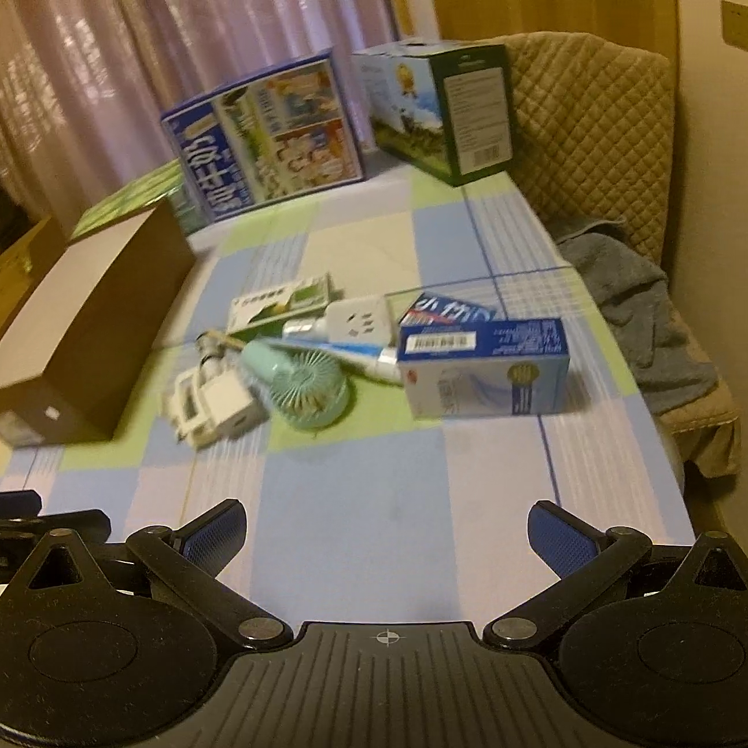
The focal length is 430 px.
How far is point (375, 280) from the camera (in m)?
0.469
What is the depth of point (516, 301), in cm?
40.6
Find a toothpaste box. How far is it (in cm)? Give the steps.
Location: (473, 369)
Opposite edges: (401, 371), (568, 365)
Size in the image = sqrt((568 - 401)^2 + (371 - 365)^2) = 167 px
Real size ≈ 11.7 cm
Depth = focal length * real size / size in the image = 430 * 11.7 / 167 = 30.1 cm
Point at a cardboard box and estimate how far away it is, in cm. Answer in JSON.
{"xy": [62, 372], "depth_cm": 34.3}
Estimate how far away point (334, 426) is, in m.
0.360
